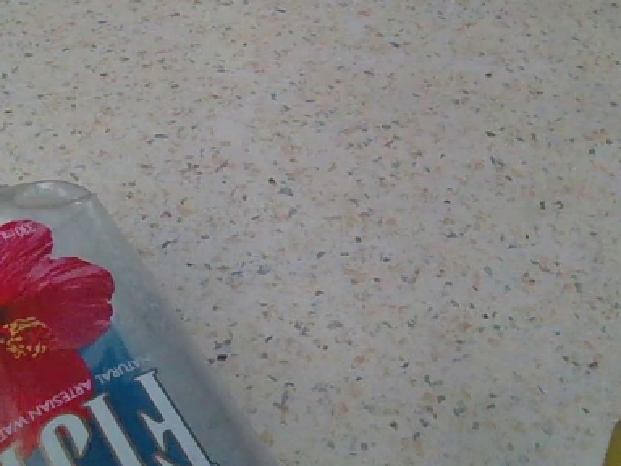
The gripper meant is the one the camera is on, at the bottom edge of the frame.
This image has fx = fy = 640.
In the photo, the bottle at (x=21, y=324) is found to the left of the gripper.
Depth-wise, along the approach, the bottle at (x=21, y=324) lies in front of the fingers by 4 centimeters.
